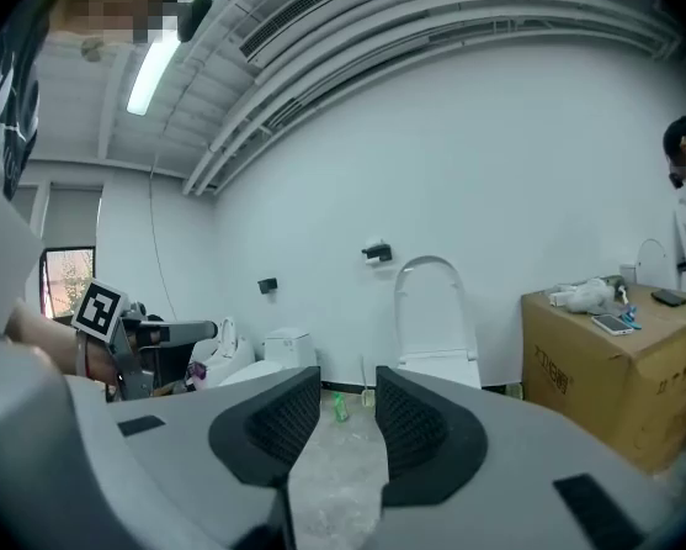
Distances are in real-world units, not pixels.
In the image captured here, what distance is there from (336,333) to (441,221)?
3.562 ft

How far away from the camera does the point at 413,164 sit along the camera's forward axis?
1.073 m

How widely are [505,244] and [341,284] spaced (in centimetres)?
109.3

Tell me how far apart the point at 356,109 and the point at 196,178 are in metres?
1.960

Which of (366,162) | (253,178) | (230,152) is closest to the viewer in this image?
(366,162)

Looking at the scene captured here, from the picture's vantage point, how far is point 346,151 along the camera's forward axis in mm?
1300

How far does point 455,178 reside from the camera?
3.128 ft

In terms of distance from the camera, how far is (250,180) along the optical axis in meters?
1.906

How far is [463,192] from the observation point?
93.7cm

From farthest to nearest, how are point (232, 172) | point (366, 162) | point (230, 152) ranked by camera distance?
point (232, 172) > point (230, 152) > point (366, 162)

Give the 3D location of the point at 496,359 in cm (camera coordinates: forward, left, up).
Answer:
(87.4, -92.8, -50.9)

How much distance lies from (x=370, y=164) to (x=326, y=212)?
18.93 inches

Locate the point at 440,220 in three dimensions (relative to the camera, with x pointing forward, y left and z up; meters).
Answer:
(1.020, -0.581, 0.330)

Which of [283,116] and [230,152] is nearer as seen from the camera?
[283,116]

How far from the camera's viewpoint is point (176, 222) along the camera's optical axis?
6.126 ft

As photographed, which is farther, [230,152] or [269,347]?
[230,152]

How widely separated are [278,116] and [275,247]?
1.280 meters

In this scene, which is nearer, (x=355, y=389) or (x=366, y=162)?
(x=366, y=162)

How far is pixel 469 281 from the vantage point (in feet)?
3.128

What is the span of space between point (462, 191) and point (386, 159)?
554mm

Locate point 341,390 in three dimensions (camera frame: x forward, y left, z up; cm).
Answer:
(142.5, 1.3, -97.0)

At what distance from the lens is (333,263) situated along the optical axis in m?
1.411

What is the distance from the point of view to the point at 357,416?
108.0cm
